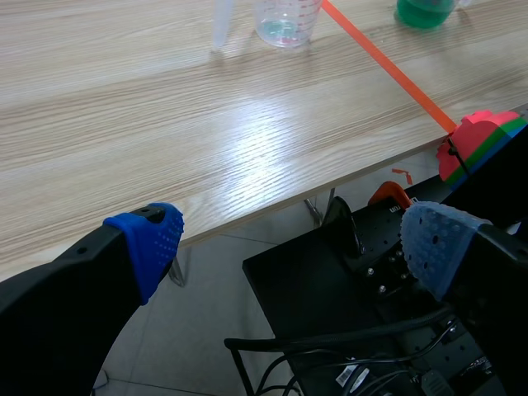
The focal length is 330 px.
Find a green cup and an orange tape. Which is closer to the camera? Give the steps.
Green cup: pixel (424, 14), depth ≈ 44.4 cm
Orange tape: pixel (435, 111), depth ≈ 37.6 cm
Comparison: 37.6 < 44.4
Closer to the camera: orange tape
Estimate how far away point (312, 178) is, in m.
0.307
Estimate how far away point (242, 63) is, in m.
0.381
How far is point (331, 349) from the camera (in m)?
0.426
